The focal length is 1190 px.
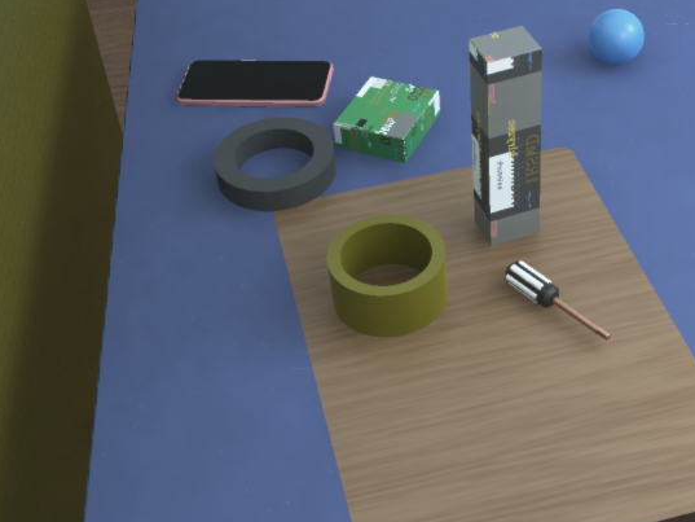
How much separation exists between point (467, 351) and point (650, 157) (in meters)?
0.299

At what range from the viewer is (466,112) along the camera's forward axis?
118.7 centimetres

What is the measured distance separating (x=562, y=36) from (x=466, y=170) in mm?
249

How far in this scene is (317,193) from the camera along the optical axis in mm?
1109

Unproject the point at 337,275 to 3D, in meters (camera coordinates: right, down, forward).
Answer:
(-0.008, 0.011, 0.961)

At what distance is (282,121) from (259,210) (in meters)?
0.110

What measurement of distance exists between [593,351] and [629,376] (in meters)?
0.037

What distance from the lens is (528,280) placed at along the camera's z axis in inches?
38.42

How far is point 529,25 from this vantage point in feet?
4.245

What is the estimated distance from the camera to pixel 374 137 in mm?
1132

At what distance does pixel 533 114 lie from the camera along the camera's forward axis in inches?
37.60

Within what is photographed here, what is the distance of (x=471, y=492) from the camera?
853 millimetres

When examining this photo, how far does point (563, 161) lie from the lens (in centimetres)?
111.6

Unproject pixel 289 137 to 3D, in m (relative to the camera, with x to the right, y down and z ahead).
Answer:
(-0.057, -0.120, 1.160)

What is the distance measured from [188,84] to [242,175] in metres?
0.194

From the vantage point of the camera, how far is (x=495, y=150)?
96.7cm

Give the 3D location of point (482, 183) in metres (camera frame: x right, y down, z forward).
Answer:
(0.115, -0.066, 1.009)

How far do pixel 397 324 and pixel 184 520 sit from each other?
9.00 inches
